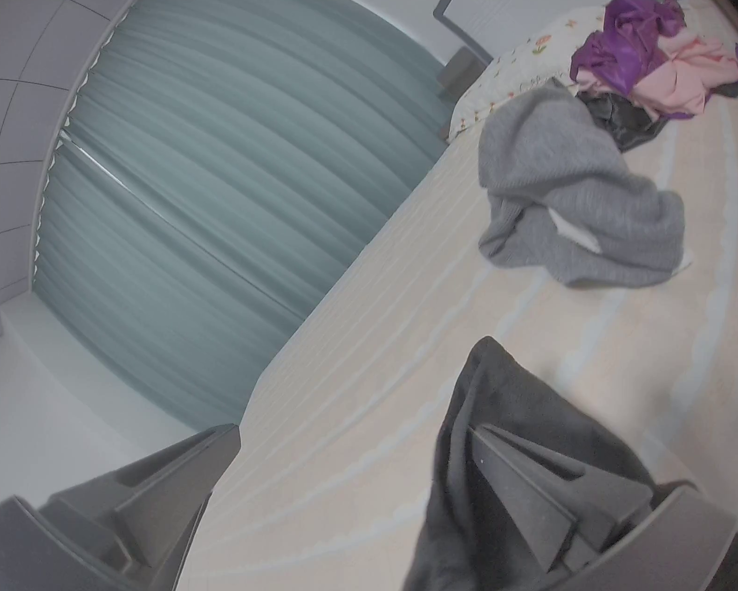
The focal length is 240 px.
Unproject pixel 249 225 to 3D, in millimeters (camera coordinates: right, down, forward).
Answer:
(-661, -400, 1233)

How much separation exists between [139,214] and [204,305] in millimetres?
749

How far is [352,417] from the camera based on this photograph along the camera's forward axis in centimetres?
30.3

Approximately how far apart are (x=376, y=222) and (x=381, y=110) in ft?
2.037

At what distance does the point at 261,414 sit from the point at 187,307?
111.4 centimetres

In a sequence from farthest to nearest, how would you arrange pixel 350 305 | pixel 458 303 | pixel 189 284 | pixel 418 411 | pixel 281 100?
pixel 189 284
pixel 281 100
pixel 350 305
pixel 458 303
pixel 418 411

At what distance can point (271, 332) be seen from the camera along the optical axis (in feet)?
4.802

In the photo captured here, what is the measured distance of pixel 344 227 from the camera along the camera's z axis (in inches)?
51.23

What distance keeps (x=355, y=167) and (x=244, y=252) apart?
77.8 cm

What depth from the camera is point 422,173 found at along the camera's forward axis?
1.244 metres

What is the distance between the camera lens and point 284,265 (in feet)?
4.375

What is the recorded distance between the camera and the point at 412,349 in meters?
0.303

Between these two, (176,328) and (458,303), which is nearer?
(458,303)

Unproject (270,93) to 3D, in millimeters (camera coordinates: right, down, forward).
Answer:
(-493, -1083, 1000)

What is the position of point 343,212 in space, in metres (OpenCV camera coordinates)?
(-0.133, -0.448, 1.276)

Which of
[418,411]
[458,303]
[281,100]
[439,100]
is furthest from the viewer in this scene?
[439,100]

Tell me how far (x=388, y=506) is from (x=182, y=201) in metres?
1.637

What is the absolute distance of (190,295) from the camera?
131.3 cm

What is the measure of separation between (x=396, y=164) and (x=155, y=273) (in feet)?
5.386

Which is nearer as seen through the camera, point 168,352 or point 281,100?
point 281,100

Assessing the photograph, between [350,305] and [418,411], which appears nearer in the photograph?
[418,411]

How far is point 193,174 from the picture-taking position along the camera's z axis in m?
1.082

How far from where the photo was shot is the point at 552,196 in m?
0.161
